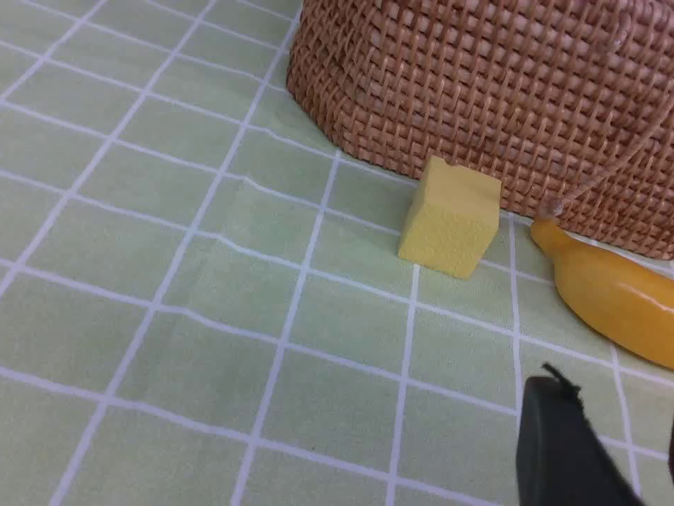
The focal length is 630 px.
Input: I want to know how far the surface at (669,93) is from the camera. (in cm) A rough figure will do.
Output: About 26 centimeters from the camera.
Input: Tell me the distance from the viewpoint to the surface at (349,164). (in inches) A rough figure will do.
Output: The depth is 12 inches.
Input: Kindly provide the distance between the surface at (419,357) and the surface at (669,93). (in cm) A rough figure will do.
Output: Around 15 centimeters.
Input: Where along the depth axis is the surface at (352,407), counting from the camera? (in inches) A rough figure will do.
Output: Close to 9 inches.
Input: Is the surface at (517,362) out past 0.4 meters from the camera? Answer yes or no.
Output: No.
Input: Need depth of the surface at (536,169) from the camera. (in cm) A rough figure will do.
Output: Looks like 30 centimeters.
